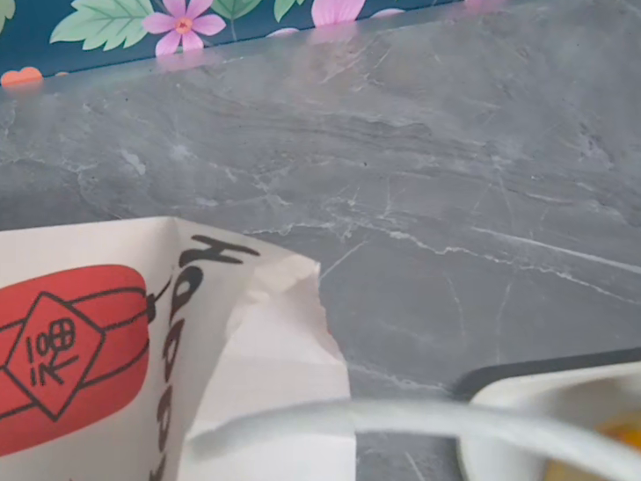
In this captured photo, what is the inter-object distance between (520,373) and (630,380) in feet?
0.157

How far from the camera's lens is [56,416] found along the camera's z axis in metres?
0.179

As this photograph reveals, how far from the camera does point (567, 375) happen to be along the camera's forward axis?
323 mm

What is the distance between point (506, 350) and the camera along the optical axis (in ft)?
1.117

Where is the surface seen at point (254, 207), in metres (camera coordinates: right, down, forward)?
(-0.044, -0.018, 0.370)

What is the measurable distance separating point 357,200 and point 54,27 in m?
0.248

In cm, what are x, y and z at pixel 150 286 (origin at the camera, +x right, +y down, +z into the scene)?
(-6.0, 1.5, 19.9)

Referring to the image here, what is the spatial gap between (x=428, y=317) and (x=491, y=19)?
253mm

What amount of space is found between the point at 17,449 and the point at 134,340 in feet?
0.168

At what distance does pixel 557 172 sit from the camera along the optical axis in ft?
1.367

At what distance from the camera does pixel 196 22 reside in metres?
0.452

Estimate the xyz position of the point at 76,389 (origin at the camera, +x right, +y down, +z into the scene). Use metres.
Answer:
(-0.082, 0.047, 0.183)

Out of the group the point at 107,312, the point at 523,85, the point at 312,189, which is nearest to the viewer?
the point at 107,312

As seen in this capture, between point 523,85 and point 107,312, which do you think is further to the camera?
point 523,85

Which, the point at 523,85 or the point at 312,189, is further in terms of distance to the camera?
the point at 523,85

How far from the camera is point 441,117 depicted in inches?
17.04

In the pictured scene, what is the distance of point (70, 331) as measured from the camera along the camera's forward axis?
0.194m

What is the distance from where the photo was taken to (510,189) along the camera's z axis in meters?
0.404

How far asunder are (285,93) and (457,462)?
0.249 meters

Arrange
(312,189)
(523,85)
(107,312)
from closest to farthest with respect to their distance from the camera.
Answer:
(107,312), (312,189), (523,85)

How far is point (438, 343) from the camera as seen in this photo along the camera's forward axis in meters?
0.336

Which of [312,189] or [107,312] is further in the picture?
[312,189]

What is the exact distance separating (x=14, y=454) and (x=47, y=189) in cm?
21.8
